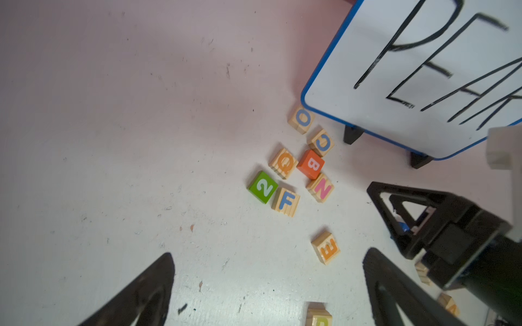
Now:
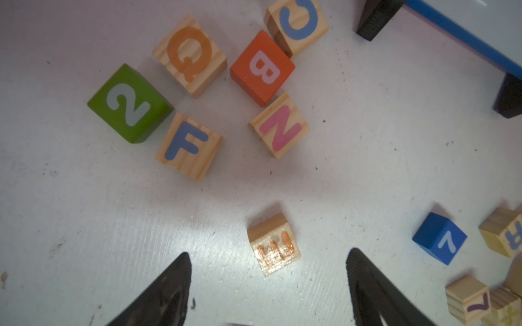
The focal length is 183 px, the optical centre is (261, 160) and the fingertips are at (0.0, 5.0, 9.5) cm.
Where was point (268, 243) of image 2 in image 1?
[325, 245]
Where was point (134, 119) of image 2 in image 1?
[267, 193]
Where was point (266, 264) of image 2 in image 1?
[324, 257]
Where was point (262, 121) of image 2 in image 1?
[315, 186]
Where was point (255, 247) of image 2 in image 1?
[319, 248]
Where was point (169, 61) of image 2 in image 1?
[278, 167]
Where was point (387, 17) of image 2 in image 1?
[358, 136]
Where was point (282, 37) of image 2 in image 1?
[317, 150]
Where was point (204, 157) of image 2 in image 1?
[294, 206]
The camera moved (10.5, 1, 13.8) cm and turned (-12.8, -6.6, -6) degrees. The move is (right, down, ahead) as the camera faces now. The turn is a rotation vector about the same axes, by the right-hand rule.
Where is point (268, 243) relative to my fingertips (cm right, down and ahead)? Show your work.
Same point in image 1: (325, 245)
Lens distortion: small
Corrected for the turn = (325, 245) rotated by (12.8, 6.6, 6) degrees = (337, 209)
Disparity in x = 337 - 268 = 69 px
Pixels from centre = 337 - 261 = 76 px
Depth = (focal length * move right - pixels from centre * move ahead) / disparity = (183 * 10.5 - 76 * 13.8) / 69 = (1921.5 - 1048.8) / 69 = 872.7 / 69 = 12.6 cm
Right of the camera ≈ 0.5 cm
Down from the camera ≈ 5.4 cm
From the fingertips = (right, down, depth) - fingertips = (0.5, 5.4, 12.6) - (0.0, 5.0, 9.5) = (0.5, 0.4, 3.1) cm
Between the fingers? no
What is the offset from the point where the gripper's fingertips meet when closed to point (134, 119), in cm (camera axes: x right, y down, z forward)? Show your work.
Same point in image 1: (267, 193)
Lens distortion: small
Corrected for the turn = (267, 193) rotated by (12.8, 6.6, 6) degrees = (287, 153)
Disparity in x = 287 - 134 = 153 px
Pixels from centre = 287 - 261 = 26 px
Depth = (focal length * move right - pixels from centre * move ahead) / disparity = (183 * 10.5 - 26 * 13.8) / 153 = (1921.5 - 358.8) / 153 = 1562.7 / 153 = 10.2 cm
Right of the camera ≈ -7.1 cm
Down from the camera ≈ -2.1 cm
From the fingertips = (right, down, depth) - fingertips = (-7.1, -2.1, 10.2) - (0.0, 5.0, 9.5) = (-7.1, -7.1, 0.7) cm
Between the fingers? no
